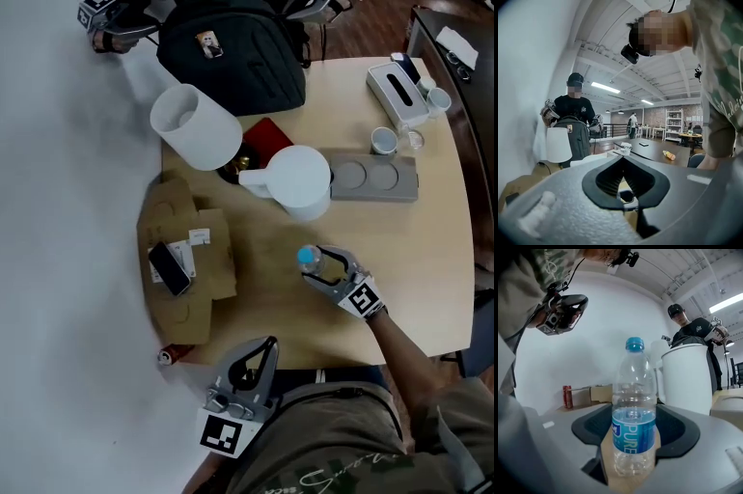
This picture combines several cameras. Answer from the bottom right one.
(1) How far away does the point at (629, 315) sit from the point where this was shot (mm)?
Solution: 747
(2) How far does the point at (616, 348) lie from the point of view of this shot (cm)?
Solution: 62.8
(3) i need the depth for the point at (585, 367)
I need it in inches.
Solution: 20.7
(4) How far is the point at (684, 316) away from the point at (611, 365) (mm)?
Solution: 868
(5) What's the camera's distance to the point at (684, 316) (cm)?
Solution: 43.7
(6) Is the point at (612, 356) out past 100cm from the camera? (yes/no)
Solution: no
